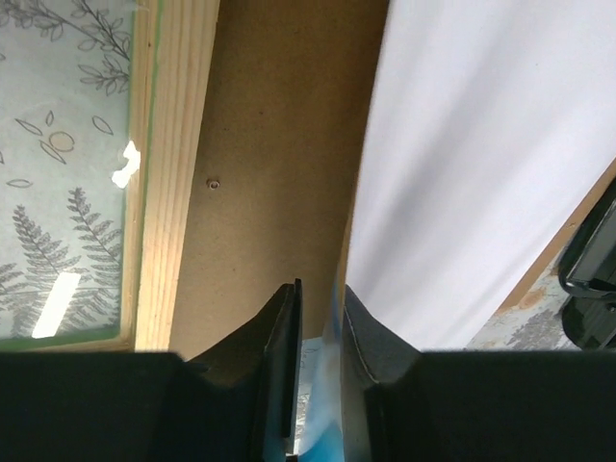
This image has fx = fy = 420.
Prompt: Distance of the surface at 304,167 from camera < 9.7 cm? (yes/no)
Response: No.

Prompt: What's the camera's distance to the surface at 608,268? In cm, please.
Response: 34.8 cm.

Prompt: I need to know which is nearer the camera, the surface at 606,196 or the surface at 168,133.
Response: The surface at 168,133.

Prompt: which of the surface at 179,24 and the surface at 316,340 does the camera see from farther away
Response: The surface at 316,340.

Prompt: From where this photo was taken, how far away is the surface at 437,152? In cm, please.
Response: 21.1 cm.

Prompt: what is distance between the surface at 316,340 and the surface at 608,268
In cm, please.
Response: 27.1 cm.

